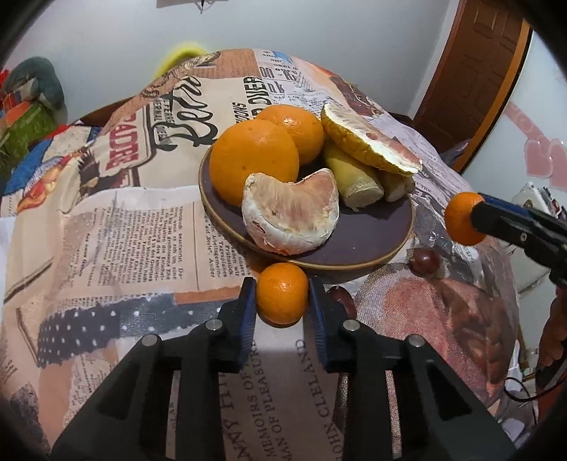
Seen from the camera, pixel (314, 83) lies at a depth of 427 mm.
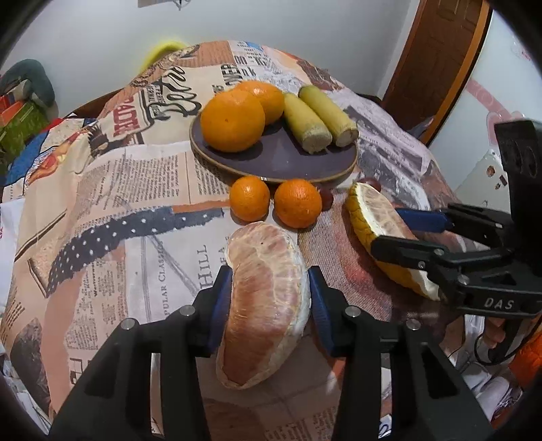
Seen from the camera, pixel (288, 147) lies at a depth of 224 mm.
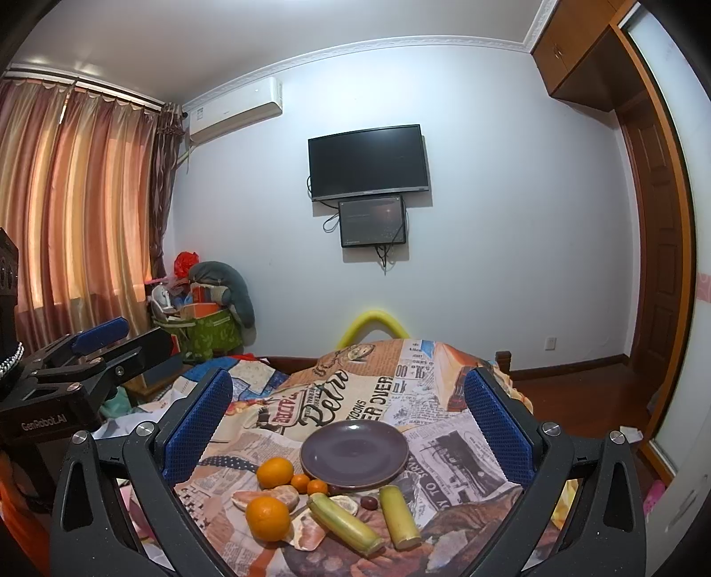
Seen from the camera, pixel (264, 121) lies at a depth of 1706 mm.
